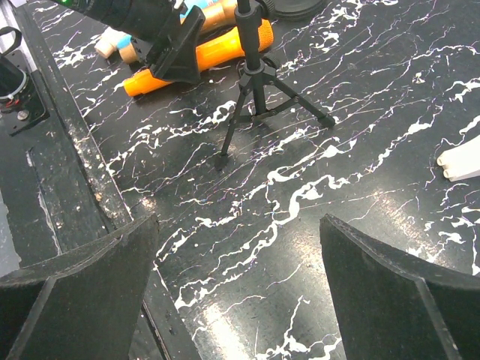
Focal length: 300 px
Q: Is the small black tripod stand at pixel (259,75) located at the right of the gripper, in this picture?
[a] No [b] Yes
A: b
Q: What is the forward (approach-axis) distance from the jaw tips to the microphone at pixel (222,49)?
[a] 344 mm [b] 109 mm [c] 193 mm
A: a
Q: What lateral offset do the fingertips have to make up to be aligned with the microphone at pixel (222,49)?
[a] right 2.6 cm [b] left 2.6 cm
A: b
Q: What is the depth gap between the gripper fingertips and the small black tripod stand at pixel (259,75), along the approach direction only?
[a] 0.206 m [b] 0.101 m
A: a
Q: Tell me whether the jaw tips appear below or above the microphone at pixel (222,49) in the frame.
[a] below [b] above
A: a
